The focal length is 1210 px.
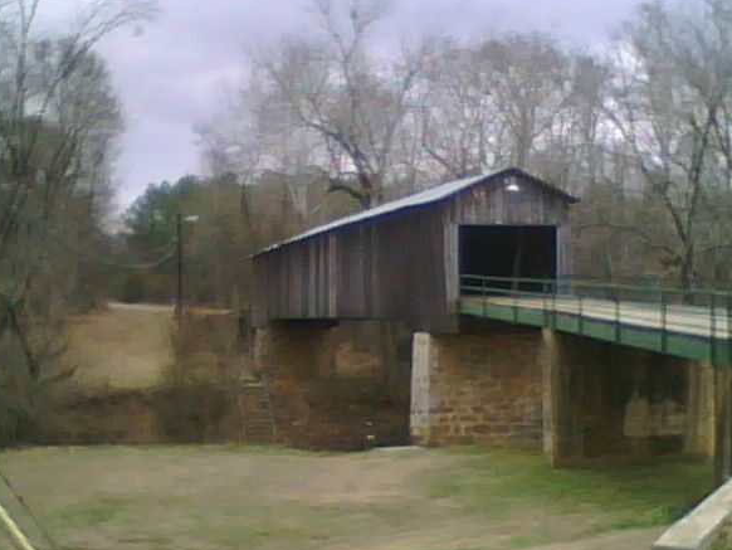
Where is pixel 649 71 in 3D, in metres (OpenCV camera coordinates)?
(8.39, -6.03, 35.81)

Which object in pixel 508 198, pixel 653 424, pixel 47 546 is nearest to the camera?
pixel 47 546

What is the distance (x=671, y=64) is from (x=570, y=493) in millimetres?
20035

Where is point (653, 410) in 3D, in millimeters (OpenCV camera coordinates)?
(5387, 2546, 22688)

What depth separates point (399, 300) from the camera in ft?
97.6

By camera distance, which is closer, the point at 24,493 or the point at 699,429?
the point at 24,493

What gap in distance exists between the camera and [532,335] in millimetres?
28660

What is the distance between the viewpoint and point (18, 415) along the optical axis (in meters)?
31.8

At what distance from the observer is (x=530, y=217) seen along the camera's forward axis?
27.5 m

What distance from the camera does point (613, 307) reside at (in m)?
23.0

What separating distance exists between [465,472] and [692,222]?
16012 mm

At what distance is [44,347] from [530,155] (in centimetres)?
1890

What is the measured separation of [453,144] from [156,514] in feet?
104

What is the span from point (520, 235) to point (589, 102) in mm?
10810

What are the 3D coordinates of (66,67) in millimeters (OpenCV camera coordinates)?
(-8575, -5933, 34649)

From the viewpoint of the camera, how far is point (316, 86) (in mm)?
47034

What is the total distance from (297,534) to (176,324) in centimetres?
3486

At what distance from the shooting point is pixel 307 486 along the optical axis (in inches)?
786

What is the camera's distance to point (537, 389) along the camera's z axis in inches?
1141

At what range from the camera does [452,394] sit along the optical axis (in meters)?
28.5

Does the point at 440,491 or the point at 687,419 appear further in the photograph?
the point at 687,419

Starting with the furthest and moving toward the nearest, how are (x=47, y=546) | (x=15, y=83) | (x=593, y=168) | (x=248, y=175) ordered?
(x=248, y=175) → (x=593, y=168) → (x=15, y=83) → (x=47, y=546)
